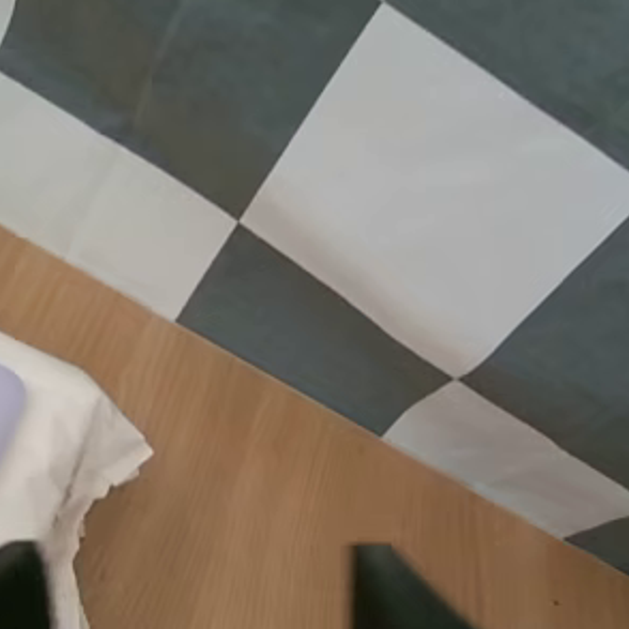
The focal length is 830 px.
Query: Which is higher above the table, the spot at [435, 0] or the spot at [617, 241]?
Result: the spot at [435, 0]
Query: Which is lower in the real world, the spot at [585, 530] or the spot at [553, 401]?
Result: the spot at [585, 530]
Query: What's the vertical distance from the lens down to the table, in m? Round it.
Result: 0.37 m
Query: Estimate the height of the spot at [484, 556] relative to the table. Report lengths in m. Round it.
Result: 0.00 m
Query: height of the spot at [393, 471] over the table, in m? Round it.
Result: 0.00 m
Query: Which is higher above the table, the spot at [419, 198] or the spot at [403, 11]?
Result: the spot at [403, 11]
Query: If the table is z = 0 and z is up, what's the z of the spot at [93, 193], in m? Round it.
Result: 0.05 m
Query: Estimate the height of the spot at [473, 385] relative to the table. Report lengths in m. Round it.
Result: 0.08 m
